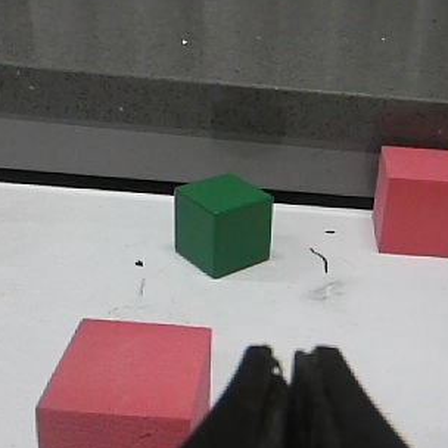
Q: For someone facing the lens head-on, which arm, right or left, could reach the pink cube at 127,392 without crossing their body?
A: right
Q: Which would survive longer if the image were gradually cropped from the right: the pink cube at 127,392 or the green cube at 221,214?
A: the pink cube
